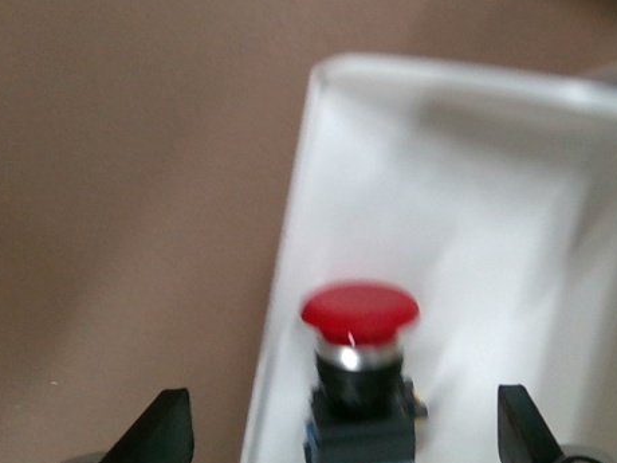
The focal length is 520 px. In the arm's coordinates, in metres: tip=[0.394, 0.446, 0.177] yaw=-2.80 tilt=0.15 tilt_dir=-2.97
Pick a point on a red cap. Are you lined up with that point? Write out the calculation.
Red cap: at (354, 314)
Going straight down, the gripper lands at: (343, 383)
Offset right in the picture ≈ 0.005 m
Offset up in the picture ≈ 0.023 m
Picture right, in the arm's axes = (cos(yaw), sin(yaw)) = (cos(-2.80), sin(-2.80)) = (-0.942, -0.335)
Picture up, in the arm's axes = (-sin(yaw), cos(yaw)) = (0.335, -0.942)
Move = offset right * picture right + offset up * picture up = 0.005 * (-0.942, -0.335) + 0.023 * (0.335, -0.942) = (0.003, -0.023) m
Target = tip + move = (0.394, 0.446) + (0.003, -0.023) = (0.397, 0.423) m
Distance to move = sqrt(0.003^2 + (-0.023)^2) = 0.023 m
Lined up (within 0.02 m)? 0.023 >= 0.02, so no
